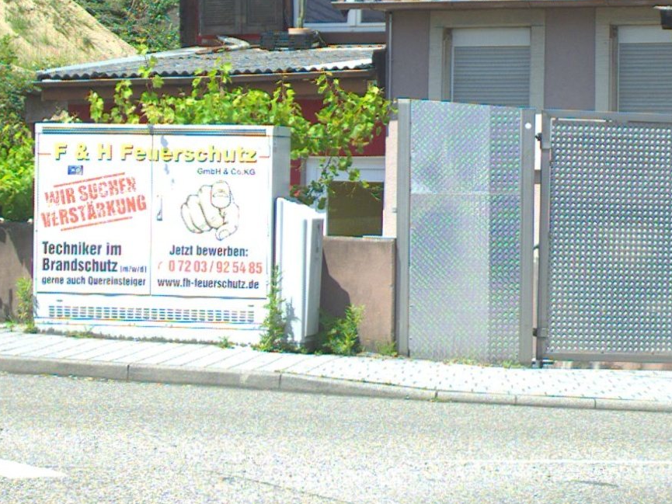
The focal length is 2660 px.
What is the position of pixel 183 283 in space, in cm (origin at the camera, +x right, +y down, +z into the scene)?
(-110, 23, 1923)

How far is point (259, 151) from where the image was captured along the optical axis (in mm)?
19081

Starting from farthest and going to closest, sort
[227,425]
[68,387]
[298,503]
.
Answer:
[68,387] → [227,425] → [298,503]

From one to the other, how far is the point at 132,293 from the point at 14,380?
2193 mm

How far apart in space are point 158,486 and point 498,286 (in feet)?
27.9

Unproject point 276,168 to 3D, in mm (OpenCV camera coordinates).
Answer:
(-430, -594, 19089)

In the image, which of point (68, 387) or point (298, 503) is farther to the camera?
point (68, 387)

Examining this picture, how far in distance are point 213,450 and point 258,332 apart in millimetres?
6092

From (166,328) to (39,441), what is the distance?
5994 mm

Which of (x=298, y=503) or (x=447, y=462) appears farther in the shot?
(x=447, y=462)

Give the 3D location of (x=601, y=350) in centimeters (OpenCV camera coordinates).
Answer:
(196, 72, 1961)

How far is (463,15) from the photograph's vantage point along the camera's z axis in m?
25.6

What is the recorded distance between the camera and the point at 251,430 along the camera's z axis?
1430cm

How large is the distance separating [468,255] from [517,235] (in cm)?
40

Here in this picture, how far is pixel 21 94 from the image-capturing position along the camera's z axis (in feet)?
120

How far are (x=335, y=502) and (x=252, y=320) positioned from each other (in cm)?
820

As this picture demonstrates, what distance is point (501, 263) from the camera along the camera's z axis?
63.9 ft

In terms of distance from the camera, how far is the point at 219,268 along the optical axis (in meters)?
19.2

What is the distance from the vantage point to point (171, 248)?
19.3 meters

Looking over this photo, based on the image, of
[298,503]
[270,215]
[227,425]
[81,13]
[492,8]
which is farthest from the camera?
[81,13]

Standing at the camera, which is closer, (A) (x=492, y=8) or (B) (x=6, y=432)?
(B) (x=6, y=432)

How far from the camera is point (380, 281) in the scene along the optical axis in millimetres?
19579

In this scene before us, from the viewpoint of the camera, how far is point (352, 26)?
99.5 feet
